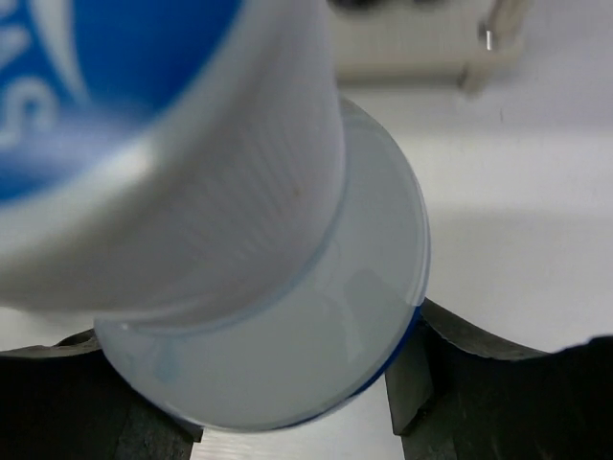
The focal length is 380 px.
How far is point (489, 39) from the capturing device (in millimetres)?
294

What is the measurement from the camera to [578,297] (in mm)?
288

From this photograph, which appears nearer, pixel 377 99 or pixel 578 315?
pixel 578 315

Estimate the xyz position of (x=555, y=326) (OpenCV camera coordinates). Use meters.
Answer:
(0.182, 0.074, 0.282)

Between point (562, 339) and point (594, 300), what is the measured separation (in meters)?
0.04

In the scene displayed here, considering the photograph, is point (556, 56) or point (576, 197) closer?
point (576, 197)

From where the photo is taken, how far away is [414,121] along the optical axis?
346mm

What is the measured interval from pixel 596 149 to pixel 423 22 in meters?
0.19

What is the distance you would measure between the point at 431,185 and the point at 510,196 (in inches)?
2.63

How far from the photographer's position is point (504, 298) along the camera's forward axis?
29.1 centimetres

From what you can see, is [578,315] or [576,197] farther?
[576,197]

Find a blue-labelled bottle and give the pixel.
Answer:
(192, 144)

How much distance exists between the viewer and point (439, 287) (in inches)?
11.69

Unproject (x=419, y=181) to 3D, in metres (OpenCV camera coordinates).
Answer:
(0.091, -0.040, 0.327)

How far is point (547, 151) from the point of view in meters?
0.33

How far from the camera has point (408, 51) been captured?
11.62 inches

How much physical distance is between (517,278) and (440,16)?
21.9 cm

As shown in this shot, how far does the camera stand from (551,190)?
0.32 meters
